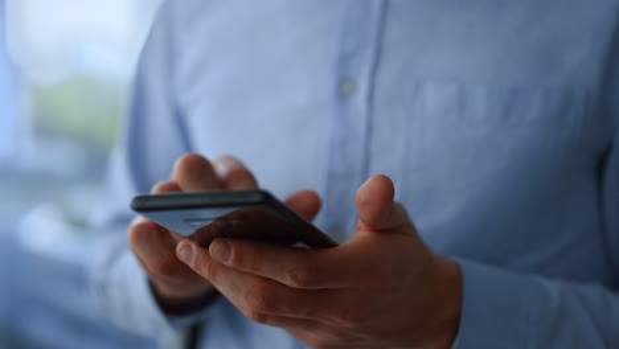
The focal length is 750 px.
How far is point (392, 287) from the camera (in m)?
0.45
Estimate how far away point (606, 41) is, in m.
0.56
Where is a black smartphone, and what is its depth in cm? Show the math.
Position in the image: (229, 217)
Edge pixels: (131, 204), (335, 243)
Apparent span = √((335 − 131)² + (243 − 204)²) = 208 px
Actual span ≈ 10.5 cm
Depth = focal length × actual span / apparent span = 750 × 10.5 / 208 = 37.9 cm
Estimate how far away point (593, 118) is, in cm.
56.6
